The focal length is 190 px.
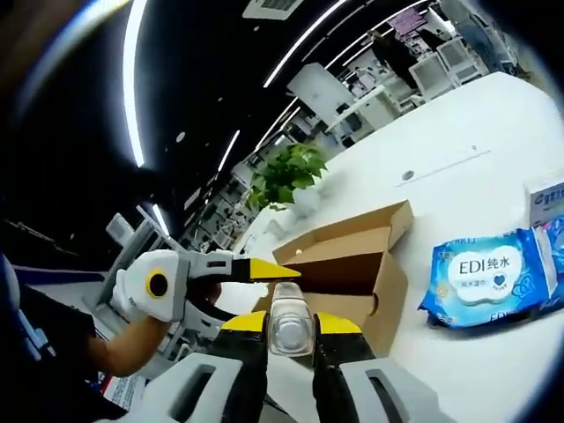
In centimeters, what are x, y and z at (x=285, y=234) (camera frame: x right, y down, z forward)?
(-2.1, 4.0, 86.0)

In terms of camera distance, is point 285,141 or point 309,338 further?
point 285,141

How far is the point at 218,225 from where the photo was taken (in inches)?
236.31

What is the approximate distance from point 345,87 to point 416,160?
18.325ft

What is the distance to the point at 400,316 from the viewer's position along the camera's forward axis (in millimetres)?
213

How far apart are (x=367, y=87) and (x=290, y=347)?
5.829 m

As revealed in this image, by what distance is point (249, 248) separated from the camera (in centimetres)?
123.2

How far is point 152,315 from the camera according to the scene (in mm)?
131

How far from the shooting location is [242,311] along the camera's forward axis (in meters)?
0.643

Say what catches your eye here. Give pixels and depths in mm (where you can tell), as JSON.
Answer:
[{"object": "opened shoe box", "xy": [352, 273], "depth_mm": 292}, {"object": "clear bottle", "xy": [290, 319]}]

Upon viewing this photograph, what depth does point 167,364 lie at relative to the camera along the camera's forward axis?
1.388m

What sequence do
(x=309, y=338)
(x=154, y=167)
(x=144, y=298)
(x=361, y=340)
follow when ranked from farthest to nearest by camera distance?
(x=154, y=167), (x=144, y=298), (x=309, y=338), (x=361, y=340)

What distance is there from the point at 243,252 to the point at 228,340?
49.44 inches

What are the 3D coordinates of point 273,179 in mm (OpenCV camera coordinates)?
(-63, -175, 680)

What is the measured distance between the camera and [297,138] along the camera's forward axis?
546.4cm

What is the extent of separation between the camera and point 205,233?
19.420ft

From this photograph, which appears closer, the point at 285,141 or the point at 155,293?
the point at 155,293

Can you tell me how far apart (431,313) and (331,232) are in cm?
35.0
